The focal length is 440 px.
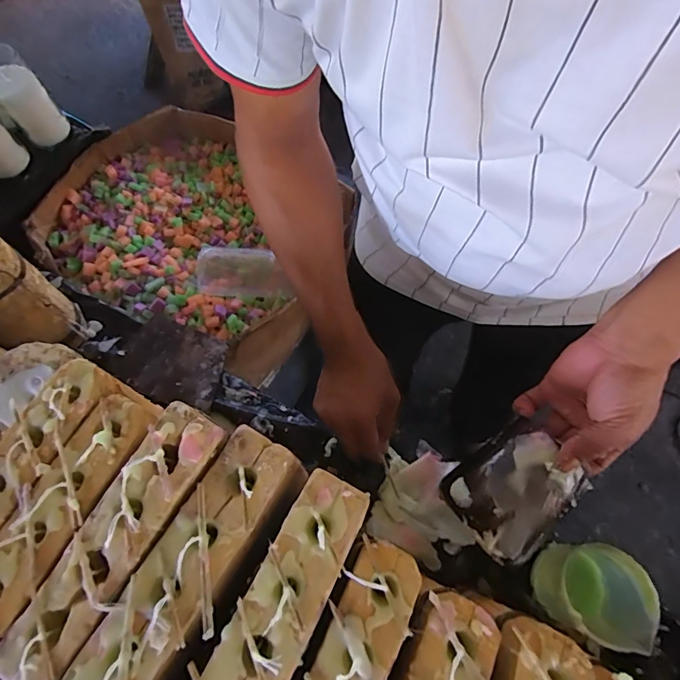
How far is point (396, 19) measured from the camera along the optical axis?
19.8cm

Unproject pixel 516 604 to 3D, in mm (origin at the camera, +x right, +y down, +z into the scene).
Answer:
(175, 259, 475)

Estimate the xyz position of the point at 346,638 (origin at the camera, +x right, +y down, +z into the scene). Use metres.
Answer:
(0.003, 0.176, 0.286)

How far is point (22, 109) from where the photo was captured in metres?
0.61

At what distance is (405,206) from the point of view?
1.121ft

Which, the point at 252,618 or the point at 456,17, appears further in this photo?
the point at 252,618

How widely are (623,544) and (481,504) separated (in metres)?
1.05

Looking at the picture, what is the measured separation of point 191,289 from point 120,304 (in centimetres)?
10.3

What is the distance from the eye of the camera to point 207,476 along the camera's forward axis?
319 millimetres

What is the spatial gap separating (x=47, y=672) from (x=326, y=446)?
297 mm

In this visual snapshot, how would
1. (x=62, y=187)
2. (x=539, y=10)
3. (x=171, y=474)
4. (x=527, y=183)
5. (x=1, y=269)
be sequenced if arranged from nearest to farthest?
(x=539, y=10)
(x=527, y=183)
(x=171, y=474)
(x=1, y=269)
(x=62, y=187)

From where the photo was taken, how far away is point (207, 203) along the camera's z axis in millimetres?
732

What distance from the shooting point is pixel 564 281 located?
33.2 centimetres

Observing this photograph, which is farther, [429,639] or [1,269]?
[1,269]

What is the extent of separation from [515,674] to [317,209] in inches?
14.74

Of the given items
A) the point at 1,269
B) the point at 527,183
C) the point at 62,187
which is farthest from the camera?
the point at 62,187

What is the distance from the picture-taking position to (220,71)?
1.040 ft

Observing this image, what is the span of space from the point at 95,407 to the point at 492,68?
34.2 cm

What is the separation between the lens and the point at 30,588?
296mm

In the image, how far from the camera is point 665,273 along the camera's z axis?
1.177 ft

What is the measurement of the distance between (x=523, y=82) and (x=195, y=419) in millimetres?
293

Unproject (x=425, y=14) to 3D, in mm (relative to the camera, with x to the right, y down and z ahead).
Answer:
(38, -144, 182)

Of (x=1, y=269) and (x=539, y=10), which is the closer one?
(x=539, y=10)
